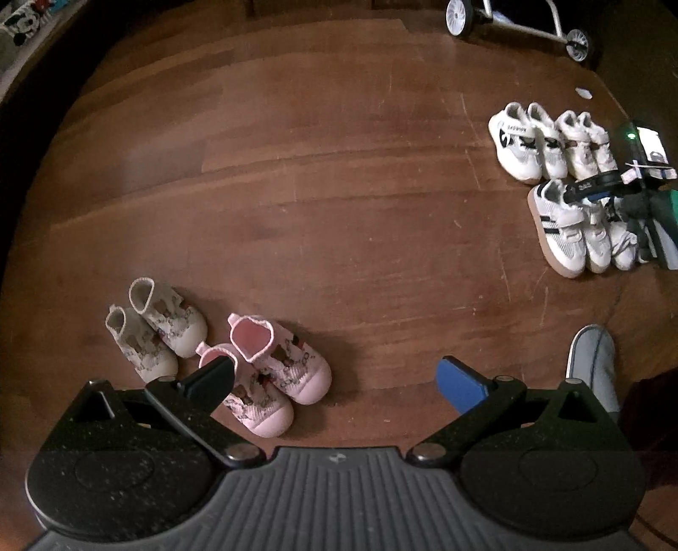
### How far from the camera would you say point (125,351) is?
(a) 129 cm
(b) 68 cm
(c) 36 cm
c

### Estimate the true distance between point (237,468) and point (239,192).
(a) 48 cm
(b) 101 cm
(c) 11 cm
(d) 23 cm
a

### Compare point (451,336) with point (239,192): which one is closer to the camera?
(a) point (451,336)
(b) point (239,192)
a

